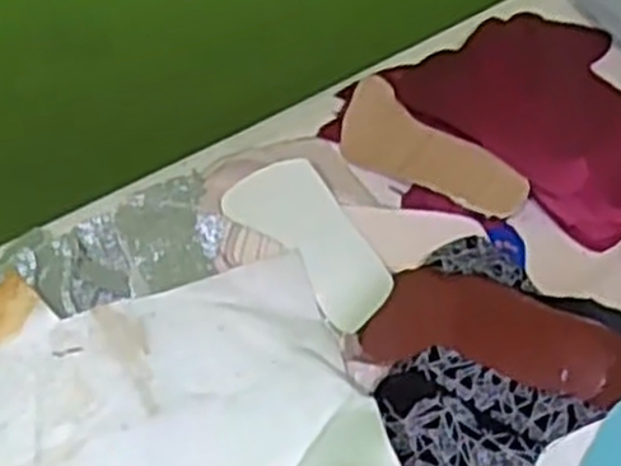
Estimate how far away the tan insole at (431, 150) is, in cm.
81.1
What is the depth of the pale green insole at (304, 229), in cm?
75.5
